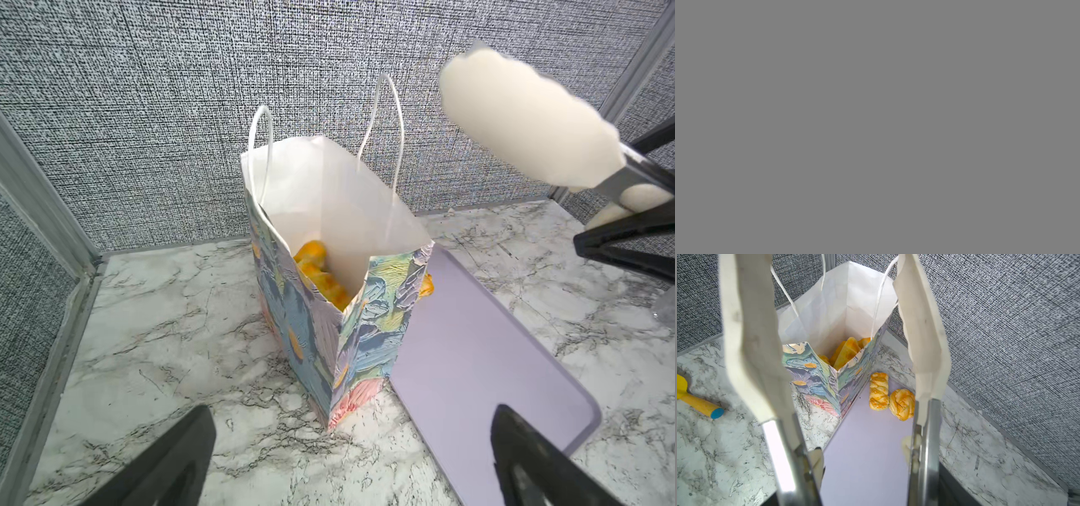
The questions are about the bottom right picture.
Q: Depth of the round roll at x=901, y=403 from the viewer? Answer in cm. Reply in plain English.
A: The picture puts the round roll at x=901, y=403 at a depth of 41.3 centimeters.
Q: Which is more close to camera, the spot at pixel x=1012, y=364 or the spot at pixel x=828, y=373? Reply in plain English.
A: Between the spot at pixel x=828, y=373 and the spot at pixel x=1012, y=364, the nearer to the camera turns out to be the spot at pixel x=828, y=373.
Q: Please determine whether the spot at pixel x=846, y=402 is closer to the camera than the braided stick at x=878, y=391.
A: Yes.
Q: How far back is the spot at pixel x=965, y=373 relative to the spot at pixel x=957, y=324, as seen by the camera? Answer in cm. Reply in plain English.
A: From the camera, the spot at pixel x=965, y=373 is more distant than the spot at pixel x=957, y=324 by 7.1 centimeters.
